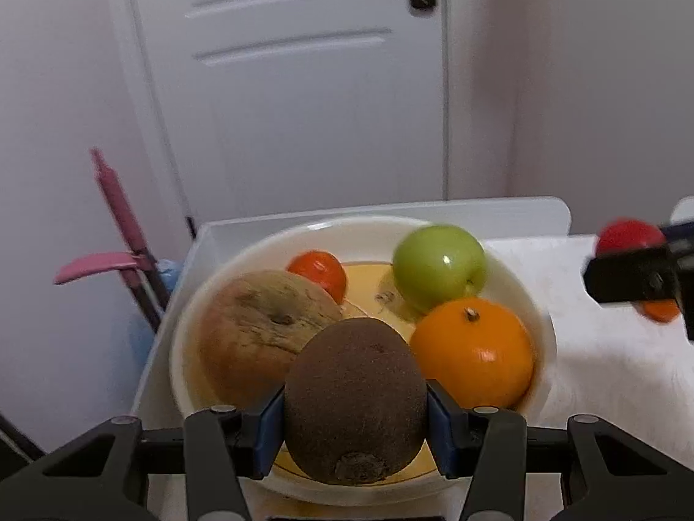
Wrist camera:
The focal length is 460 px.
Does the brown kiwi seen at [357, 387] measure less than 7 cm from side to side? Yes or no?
yes

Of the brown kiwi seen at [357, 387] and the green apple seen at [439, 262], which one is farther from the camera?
the green apple

